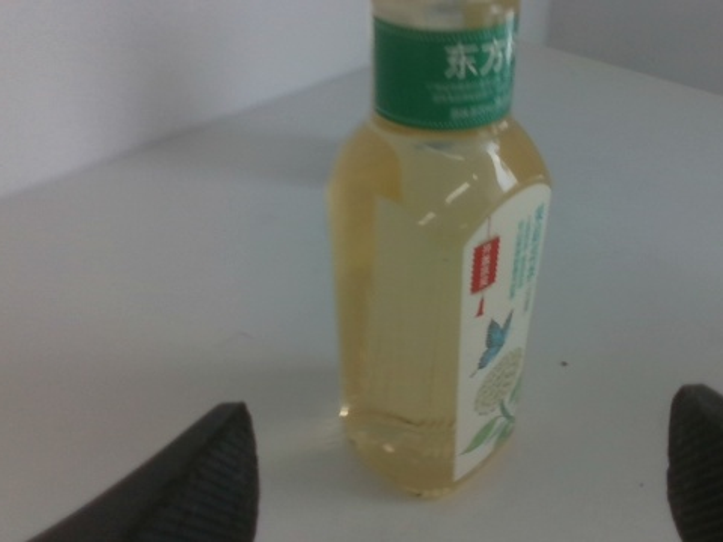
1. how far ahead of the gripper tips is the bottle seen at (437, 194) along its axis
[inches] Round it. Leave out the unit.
3
